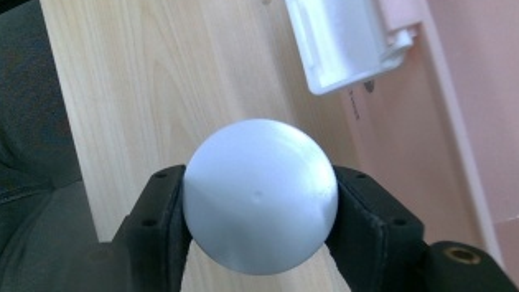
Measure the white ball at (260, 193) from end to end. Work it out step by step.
Actual size ≈ 3.7 cm
Opposite edges: (260, 119), (260, 274)
Size in pixels = 274 − 119 = 155 px
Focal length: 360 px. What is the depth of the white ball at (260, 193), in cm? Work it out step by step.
Distance from the camera = focal length × actual size ÷ size in pixels = 360 × 3.7 ÷ 155 = 8.6 cm
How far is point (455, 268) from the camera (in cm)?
6.3
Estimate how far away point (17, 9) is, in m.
0.353
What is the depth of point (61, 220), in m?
0.333
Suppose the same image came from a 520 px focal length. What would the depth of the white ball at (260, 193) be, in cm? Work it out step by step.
Distance from the camera = focal length × actual size ÷ size in pixels = 520 × 3.7 ÷ 155 = 12.4 cm
